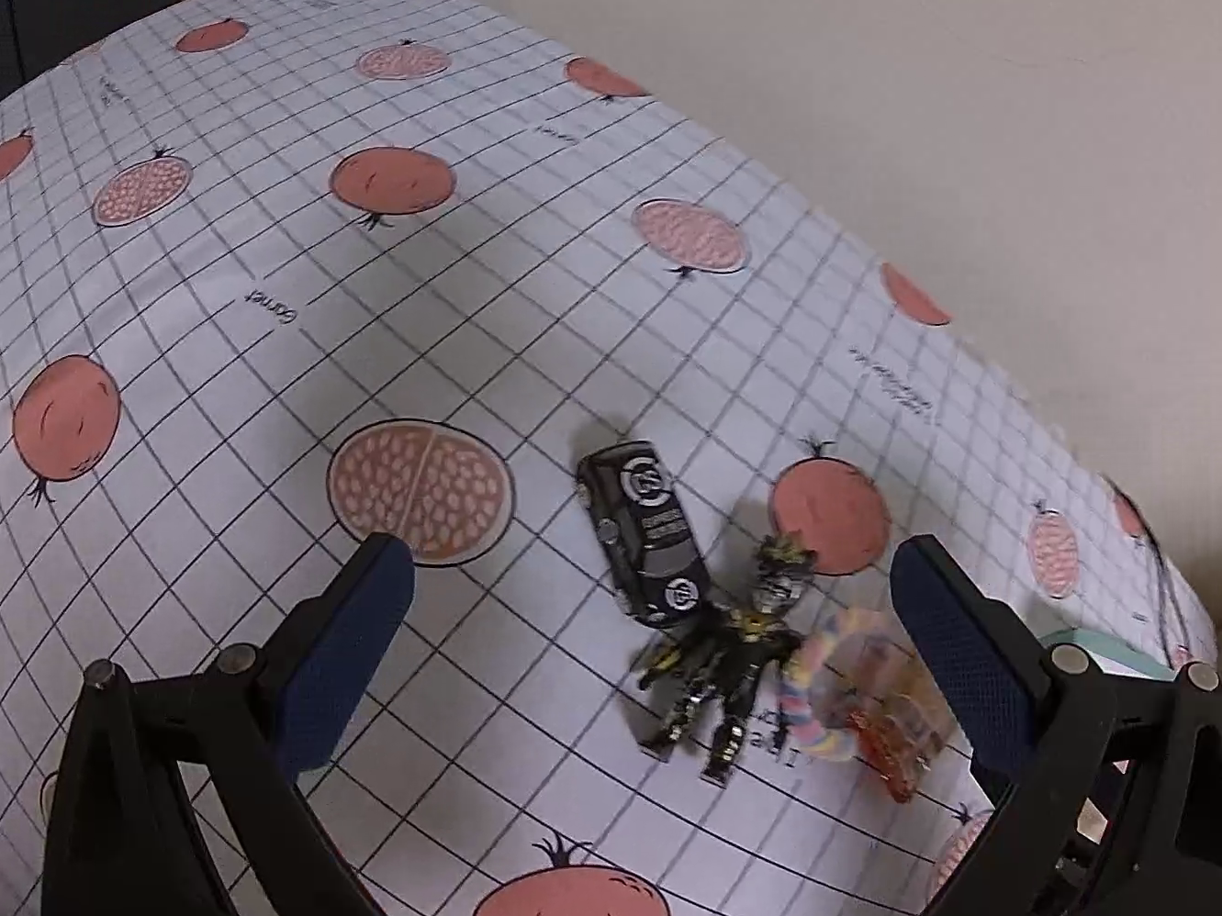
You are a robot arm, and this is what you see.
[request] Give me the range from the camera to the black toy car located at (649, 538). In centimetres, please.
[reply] 19.2cm
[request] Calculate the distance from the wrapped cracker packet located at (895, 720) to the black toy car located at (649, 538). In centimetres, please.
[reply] 12.8cm
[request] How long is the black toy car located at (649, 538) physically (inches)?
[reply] 2.8in
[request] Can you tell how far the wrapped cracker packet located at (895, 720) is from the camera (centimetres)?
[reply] 18.0cm
